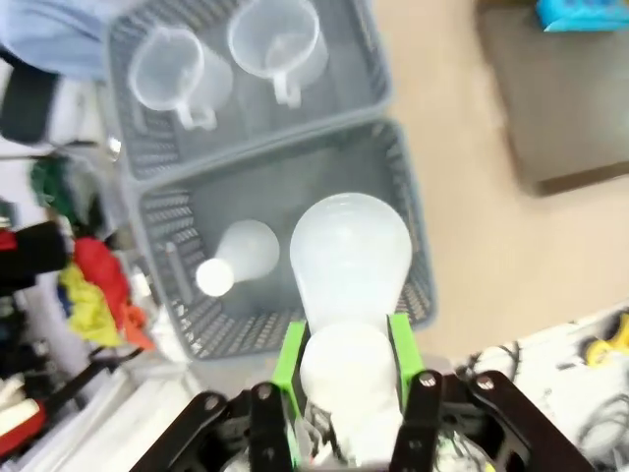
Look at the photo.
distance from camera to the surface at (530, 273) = 46 cm
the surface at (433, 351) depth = 50 cm
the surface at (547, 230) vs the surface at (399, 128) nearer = the surface at (399, 128)
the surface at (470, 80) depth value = 41 cm
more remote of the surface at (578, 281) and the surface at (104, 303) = the surface at (104, 303)
